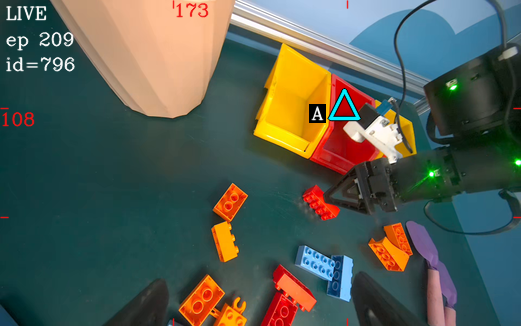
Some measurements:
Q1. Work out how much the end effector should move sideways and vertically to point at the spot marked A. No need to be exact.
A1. right by 213 millimeters; up by 44 millimeters

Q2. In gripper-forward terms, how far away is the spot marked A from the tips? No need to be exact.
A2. around 390 millimeters

